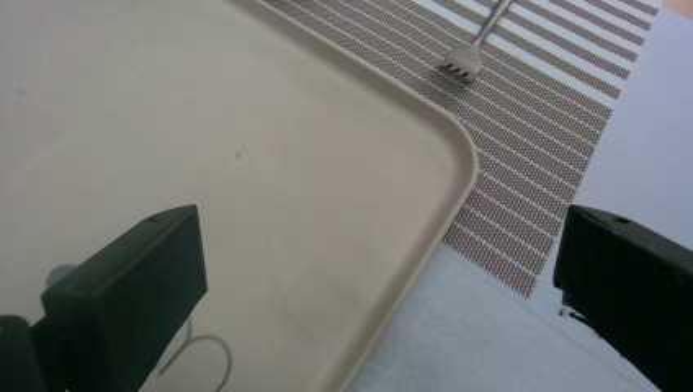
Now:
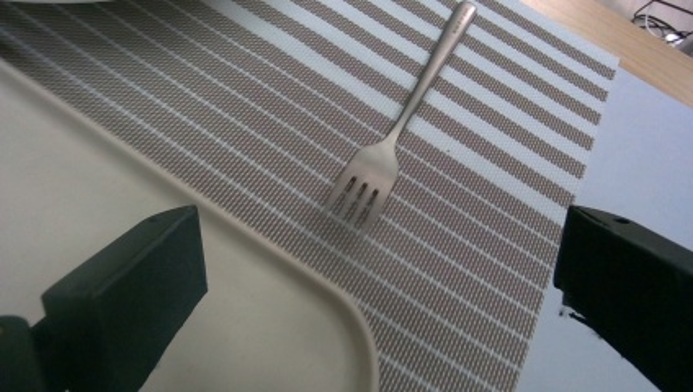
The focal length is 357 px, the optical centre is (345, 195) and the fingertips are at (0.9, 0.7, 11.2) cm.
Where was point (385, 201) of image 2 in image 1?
[473, 80]
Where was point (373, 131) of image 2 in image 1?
[461, 41]
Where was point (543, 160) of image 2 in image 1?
[598, 68]
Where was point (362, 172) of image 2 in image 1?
[455, 63]
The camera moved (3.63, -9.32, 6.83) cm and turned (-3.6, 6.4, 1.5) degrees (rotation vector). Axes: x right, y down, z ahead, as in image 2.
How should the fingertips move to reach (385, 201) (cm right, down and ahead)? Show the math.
In image 1: (473, 80)
Lens distortion: small
With the camera's turn undone = (473, 80) rotated by (3.6, -6.4, -1.5) degrees = (429, 56)
Shift in y = 56 - 201 = -145 px
Pixels from centre = 56 - 195 = -139 px
Depth = (focal length × move down - pixels from centre × move ahead) / shift = (357 × (-9.32) - (-139) × 6.83) / (-145) = (-3327.24 - (-949.37)) / (-145) = -2377.87 / (-145) = 16.4 cm
Right of the camera = (x - centre x) × depth / focal length = (385 - 345) × 16.4 / 357 = 1.8 cm
Down from the camera = (y - centre y) × depth / focal length = (201 - 195) × 16.4 / 357 = 0.3 cm
From the fingertips = (right, down, depth) - fingertips = (1.8, 0.3, 16.4) - (0.9, 0.7, 11.2) = (0.9, -0.4, 5.2) cm
Would closing now pinch that exact spot? no
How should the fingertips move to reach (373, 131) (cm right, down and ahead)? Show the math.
In image 1: (461, 41)
Lens distortion: small
With the camera's turn undone = (461, 41) rotated by (3.6, -6.4, -1.5) degrees = (417, 16)
Shift in y = 16 - 131 = -115 px
Pixels from centre = 16 - 195 = -179 px
Depth = (focal length × move down - pixels from centre × move ahead) / shift = (357 × (-9.32) - (-179) × 6.83) / (-115) = (-3327.24 - (-1222.57)) / (-115) = -2104.67 / (-115) = 18.3 cm
Right of the camera = (x - centre x) × depth / focal length = (373 - 345) × 18.3 / 357 = 1.4 cm
Down from the camera = (y - centre y) × depth / focal length = (131 - 195) × 18.3 / 357 = -3.3 cm
From the fingertips = (right, down, depth) - fingertips = (1.4, -3.3, 18.3) - (0.9, 0.7, 11.2) = (0.5, -4.0, 7.1) cm
Would closing now pinch that exact spot? no
